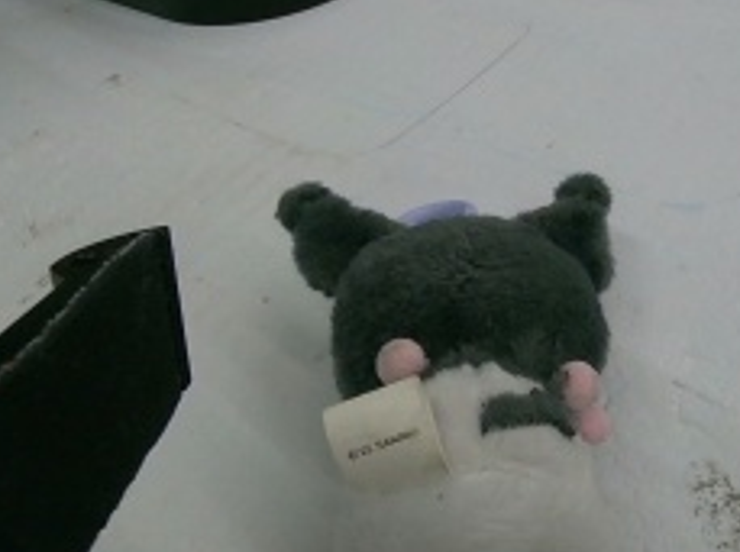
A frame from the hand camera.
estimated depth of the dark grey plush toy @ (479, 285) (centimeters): 14.7
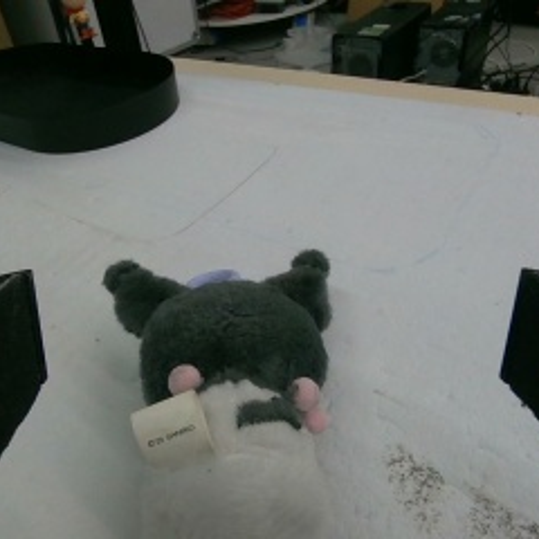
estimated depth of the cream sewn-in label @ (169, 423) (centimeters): 12.1
